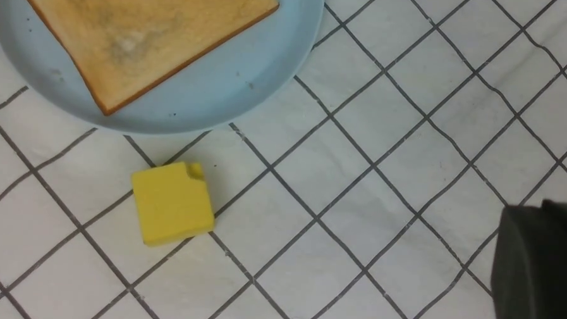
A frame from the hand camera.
I'm wondering whether the yellow cube is less wide than 0.02m.
nope

Which has more distance from the camera: the yellow cube or the blue plate? Reply in plain English.
Ranking the blue plate and the yellow cube by depth, the farther comes out as the blue plate.

what is distance between the blue plate at (232, 78) and the yellow cube at (174, 207)
Measure in meters. Reply in plain English.
Between the blue plate at (232, 78) and the yellow cube at (174, 207), the distance is 0.090m.

